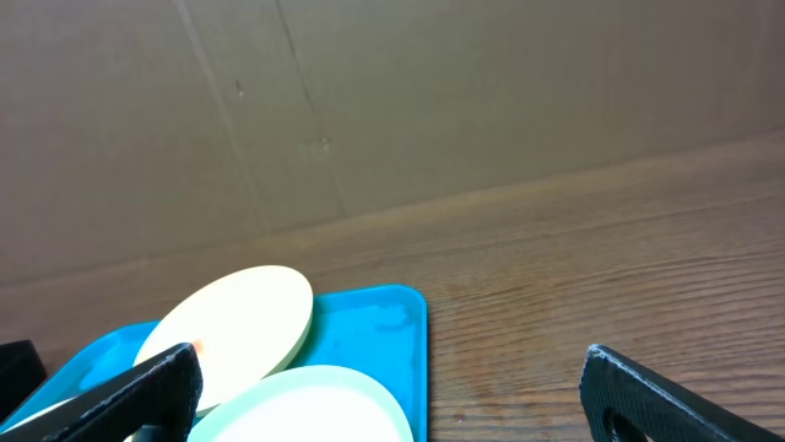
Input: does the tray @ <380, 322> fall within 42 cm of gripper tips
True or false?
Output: true
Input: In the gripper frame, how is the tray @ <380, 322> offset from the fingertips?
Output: 1.0 cm left, 18.3 cm down, 24.2 cm forward
